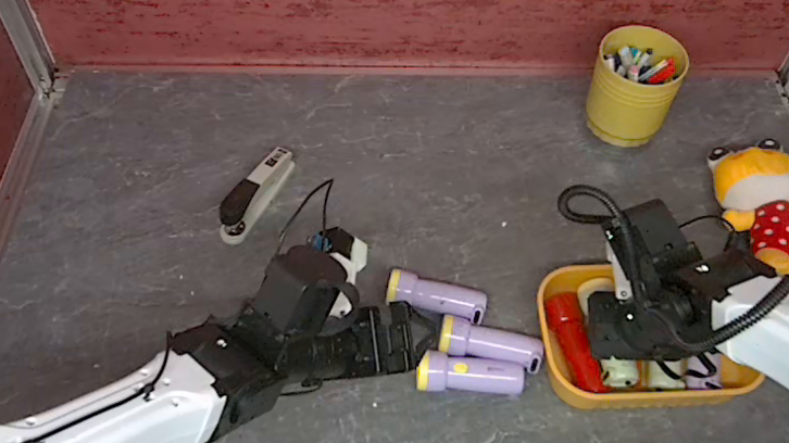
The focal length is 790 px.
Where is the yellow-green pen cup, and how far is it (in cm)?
(636, 77), 105.1 cm
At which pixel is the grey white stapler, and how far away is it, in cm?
(272, 174), 105.9 cm
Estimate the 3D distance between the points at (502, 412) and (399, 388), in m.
0.12
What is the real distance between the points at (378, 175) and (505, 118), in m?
0.22
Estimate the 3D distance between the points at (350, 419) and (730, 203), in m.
0.57
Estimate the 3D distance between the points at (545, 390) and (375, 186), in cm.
35.7
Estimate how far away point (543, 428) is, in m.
0.89
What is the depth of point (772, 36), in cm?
121.1
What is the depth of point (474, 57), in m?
1.25
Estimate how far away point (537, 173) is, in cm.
111.7
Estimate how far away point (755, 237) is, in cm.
100.4
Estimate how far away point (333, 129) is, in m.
1.16
